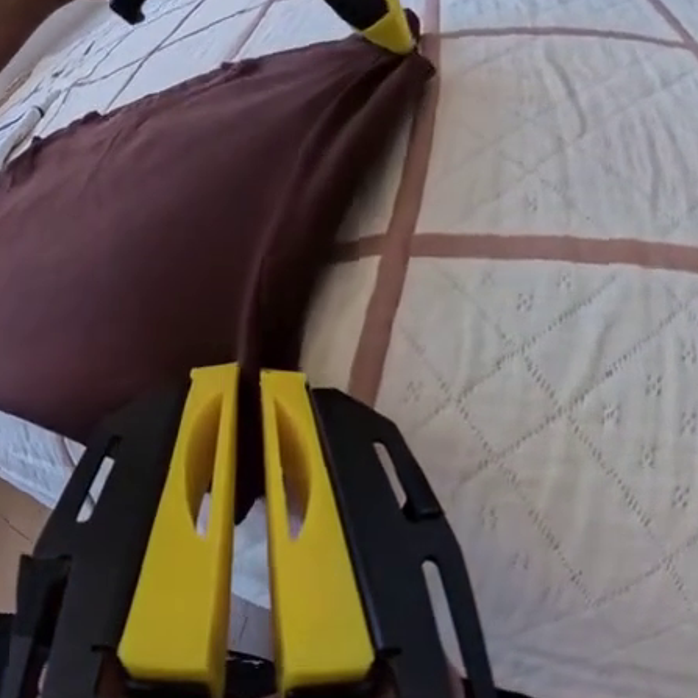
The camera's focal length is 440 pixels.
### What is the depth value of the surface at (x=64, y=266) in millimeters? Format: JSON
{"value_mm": 264}

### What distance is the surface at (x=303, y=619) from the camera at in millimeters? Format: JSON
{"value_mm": 60}

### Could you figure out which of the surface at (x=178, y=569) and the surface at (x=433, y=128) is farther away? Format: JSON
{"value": "surface at (x=433, y=128)"}

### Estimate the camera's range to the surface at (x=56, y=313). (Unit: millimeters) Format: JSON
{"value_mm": 244}

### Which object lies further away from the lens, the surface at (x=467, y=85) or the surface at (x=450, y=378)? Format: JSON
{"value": "surface at (x=467, y=85)"}

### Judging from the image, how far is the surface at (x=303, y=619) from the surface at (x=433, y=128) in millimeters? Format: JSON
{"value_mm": 239}

